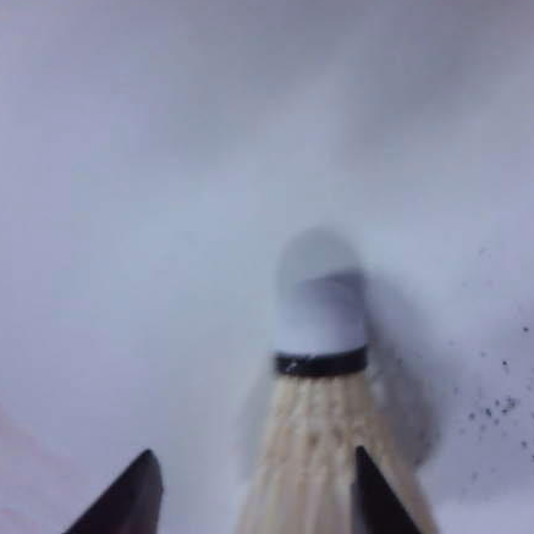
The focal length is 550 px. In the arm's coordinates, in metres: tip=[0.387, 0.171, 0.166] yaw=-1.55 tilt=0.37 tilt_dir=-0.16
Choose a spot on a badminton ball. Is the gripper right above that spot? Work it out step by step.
Badminton ball: at (312, 325)
Where the gripper would land: (270, 309)
Error right in the picture: about 0.012 m
Error up in the picture: about -0.003 m
Picture right, in the arm's axes = (cos(yaw), sin(yaw)) = (cos(-1.55), sin(-1.55)) = (0.021, -1.000)
Picture up, in the arm's axes = (-sin(yaw), cos(yaw)) = (1.000, 0.021)
Move = error right * picture right + error up * picture up = 0.012 * (0.021, -1.000) + (-0.003) * (1.000, 0.021) = (-0.003, -0.012) m
New position = tip + move = (0.387, 0.171) + (-0.003, -0.012) = (0.384, 0.159) m
Length of the move = sqrt((-0.003)^2 + (-0.012)^2) = 0.012 m
Lined up (within 0.02 m)? 0.012 < 0.02, so yes
